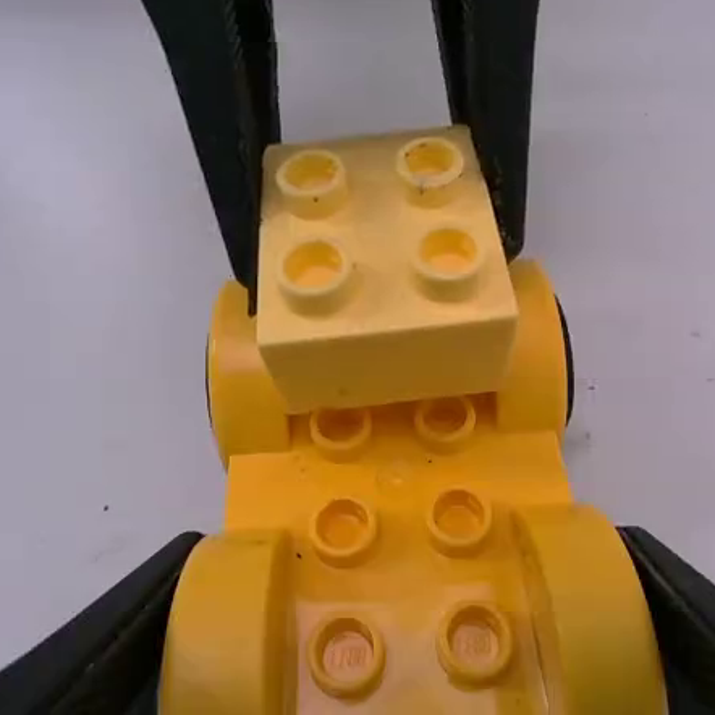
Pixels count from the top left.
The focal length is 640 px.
The physical width of the pale block comes out to 0.033 m.
Along the camera's viewing axis, the pale block is 0.085 m out.
